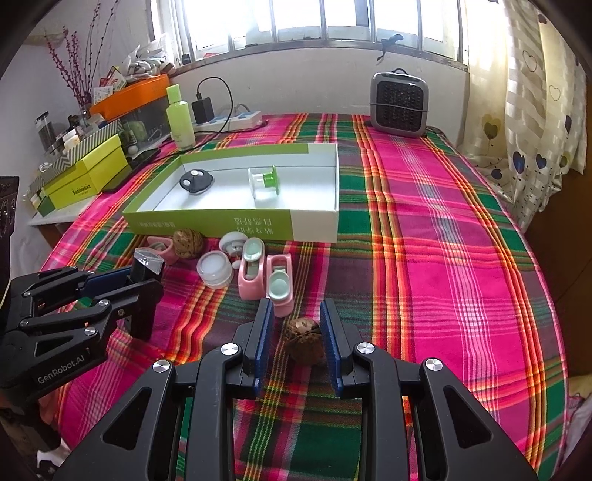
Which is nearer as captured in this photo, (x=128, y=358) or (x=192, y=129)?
(x=128, y=358)

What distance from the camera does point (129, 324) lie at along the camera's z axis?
13.5 cm

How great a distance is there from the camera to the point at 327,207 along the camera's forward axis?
22.9 centimetres

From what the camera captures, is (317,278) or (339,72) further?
(339,72)

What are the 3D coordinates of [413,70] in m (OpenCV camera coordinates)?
(0.334, -0.499, 0.427)

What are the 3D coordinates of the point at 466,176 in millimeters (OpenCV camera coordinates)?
(271, -114, 271)

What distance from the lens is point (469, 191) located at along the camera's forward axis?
0.243 m

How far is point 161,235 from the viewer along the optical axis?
225 millimetres

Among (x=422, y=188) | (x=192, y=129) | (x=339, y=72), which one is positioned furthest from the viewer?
(x=339, y=72)

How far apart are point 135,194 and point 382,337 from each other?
16.22 inches

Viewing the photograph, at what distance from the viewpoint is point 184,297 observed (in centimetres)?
17.0

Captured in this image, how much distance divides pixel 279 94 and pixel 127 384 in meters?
0.718

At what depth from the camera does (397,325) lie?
0.455 feet

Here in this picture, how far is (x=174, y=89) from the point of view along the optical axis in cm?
33.6

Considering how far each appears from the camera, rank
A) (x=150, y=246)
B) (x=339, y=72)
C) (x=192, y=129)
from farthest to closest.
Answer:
1. (x=339, y=72)
2. (x=192, y=129)
3. (x=150, y=246)

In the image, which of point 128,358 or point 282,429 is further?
point 128,358

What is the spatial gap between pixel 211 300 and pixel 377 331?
0.408 ft

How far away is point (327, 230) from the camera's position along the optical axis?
18.6 cm

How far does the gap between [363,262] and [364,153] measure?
0.220 m

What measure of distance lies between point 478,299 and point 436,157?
28.2 cm

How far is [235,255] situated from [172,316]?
0.241 feet

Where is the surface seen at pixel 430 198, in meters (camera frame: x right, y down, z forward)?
(0.164, -0.061, 0.234)

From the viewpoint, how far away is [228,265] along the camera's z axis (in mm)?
171
